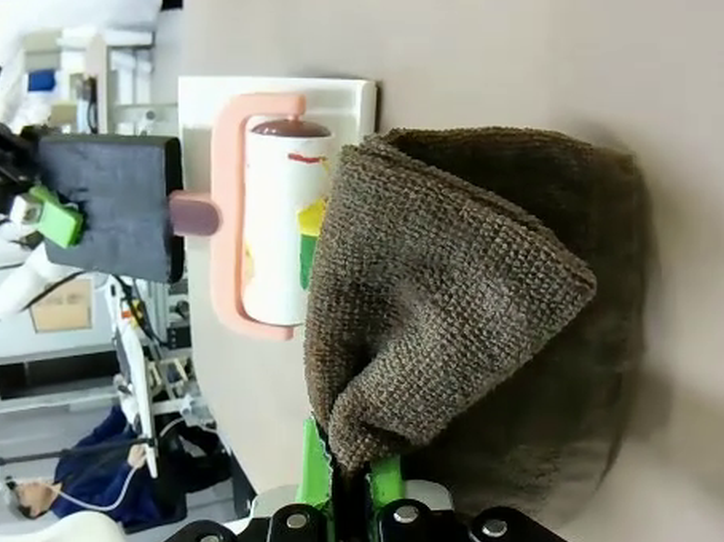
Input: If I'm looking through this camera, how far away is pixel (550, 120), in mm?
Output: Roughly 219 millimetres from the viewpoint.
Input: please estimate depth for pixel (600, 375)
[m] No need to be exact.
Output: It's roughly 0.17 metres from the lens.
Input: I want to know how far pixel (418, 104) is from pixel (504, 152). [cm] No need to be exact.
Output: Roughly 19 centimetres in a straight line.
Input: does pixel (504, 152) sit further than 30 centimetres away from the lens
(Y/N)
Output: N
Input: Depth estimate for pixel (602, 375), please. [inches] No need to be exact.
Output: It's about 7 inches away.
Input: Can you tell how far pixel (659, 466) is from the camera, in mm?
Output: Roughly 184 millimetres from the viewpoint.
